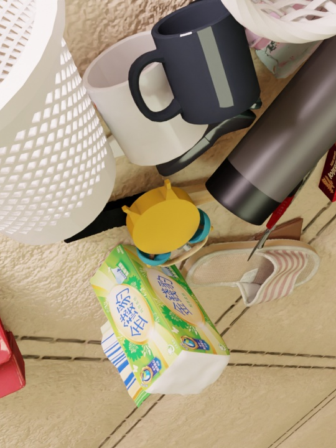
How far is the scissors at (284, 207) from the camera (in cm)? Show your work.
Edges: (308, 171), (249, 260)
Actual size parallel to the image plane ~ 14.1 cm
Size in pixels = sqrt((308 - 249)**2 + (260 - 171)**2) = 107 px
Focal length ~ 570 px
Depth = focal length * actual size / size in pixels = 570 * 14.1 / 107 = 75.1 cm
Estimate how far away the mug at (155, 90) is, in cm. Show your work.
Edges: (109, 47), (177, 157)
Actual size parallel to the image plane ~ 12.4 cm
Size in pixels = sqrt((177 - 109)**2 + (157 - 47)**2) = 129 px
Depth = focal length * actual size / size in pixels = 570 * 12.4 / 129 = 54.8 cm
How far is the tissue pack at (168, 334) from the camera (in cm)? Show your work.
Edges: (111, 250), (198, 392)
Actual size parallel to the image plane ~ 22.0 cm
Size in pixels = sqrt((198 - 111)**2 + (392 - 250)**2) = 167 px
Depth = focal length * actual size / size in pixels = 570 * 22.0 / 167 = 75.1 cm
